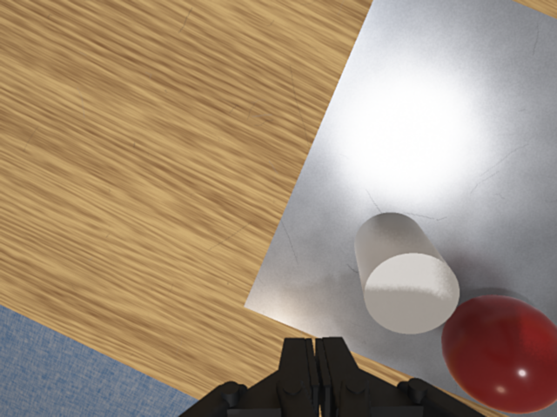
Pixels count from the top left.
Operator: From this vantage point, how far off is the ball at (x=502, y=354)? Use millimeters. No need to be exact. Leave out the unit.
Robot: 163
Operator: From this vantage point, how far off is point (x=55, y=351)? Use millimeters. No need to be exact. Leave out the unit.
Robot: 1178
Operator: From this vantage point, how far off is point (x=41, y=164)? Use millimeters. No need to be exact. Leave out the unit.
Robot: 220
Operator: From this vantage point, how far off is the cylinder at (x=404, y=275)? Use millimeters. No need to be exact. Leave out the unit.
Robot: 152
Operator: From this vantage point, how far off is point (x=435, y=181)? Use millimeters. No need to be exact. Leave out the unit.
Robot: 193
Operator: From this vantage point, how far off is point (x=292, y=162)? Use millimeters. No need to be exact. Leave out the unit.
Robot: 201
